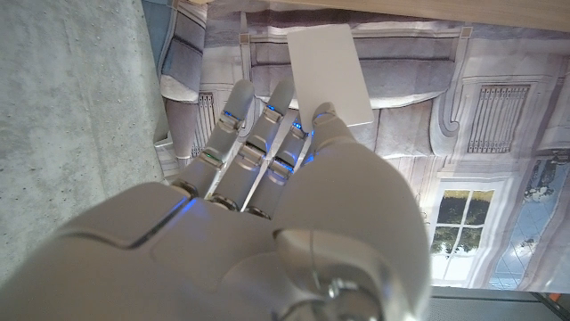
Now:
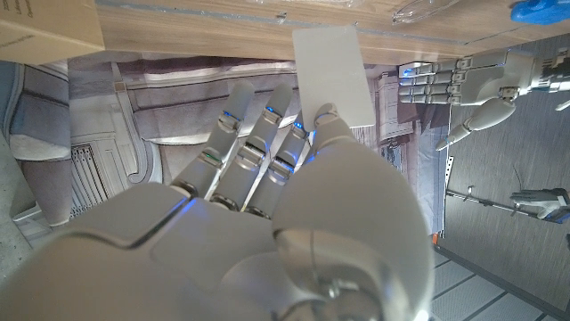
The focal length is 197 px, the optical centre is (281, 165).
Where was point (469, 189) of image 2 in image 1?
out of view
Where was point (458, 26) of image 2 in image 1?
out of view
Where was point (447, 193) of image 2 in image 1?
out of view
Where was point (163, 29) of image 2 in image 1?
out of view
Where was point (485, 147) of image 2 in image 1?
out of view
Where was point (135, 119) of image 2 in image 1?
[252, 75]
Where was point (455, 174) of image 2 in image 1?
out of view
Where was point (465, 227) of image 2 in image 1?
out of view
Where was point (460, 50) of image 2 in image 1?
out of view
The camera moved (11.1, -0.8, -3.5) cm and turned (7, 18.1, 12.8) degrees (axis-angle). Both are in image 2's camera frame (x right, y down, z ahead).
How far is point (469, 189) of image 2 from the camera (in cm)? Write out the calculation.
Same point in image 1: out of view, so can't triangulate
Depth by eye ≈ 171.4 cm
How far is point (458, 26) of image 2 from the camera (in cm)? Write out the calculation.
Same point in image 1: out of view, so can't triangulate
Depth by eye ≈ 46.9 cm
